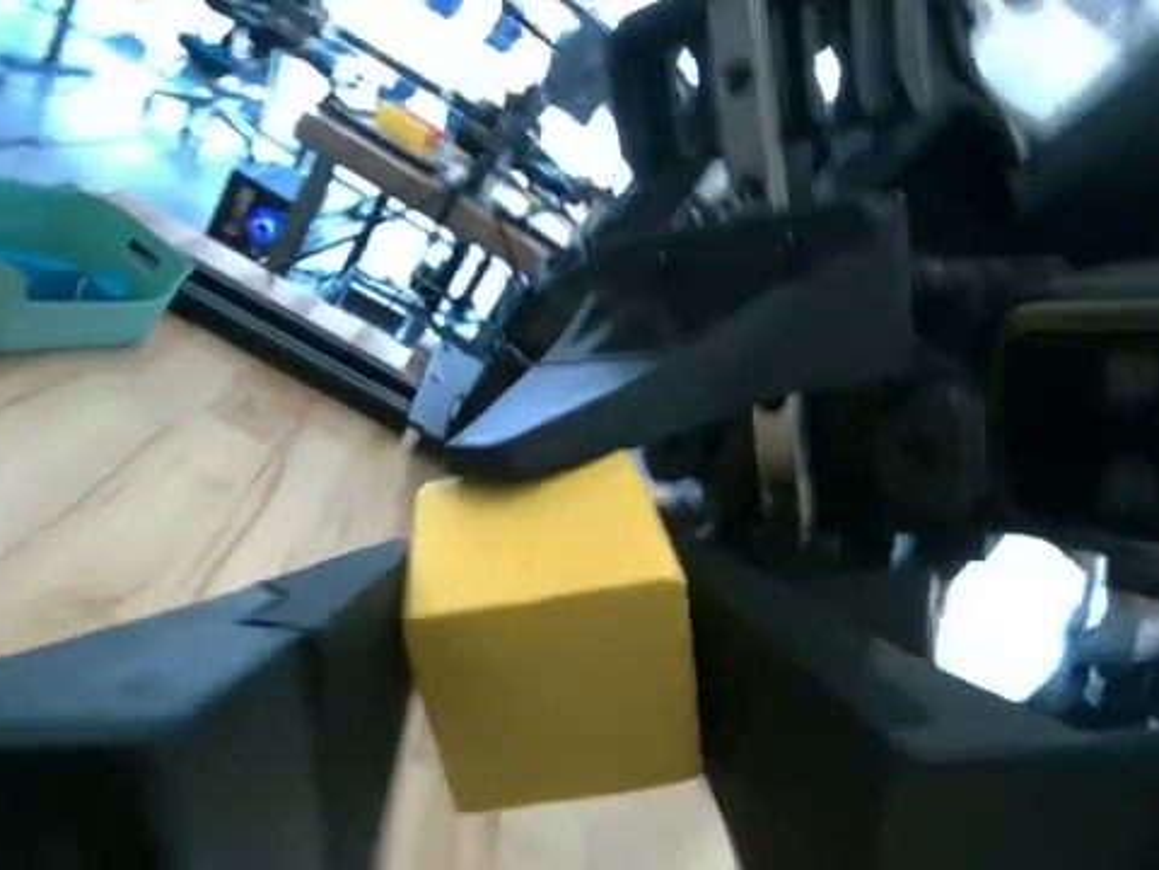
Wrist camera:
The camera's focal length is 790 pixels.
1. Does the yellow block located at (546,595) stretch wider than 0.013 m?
yes
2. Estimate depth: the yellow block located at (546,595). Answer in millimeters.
approximately 85 mm
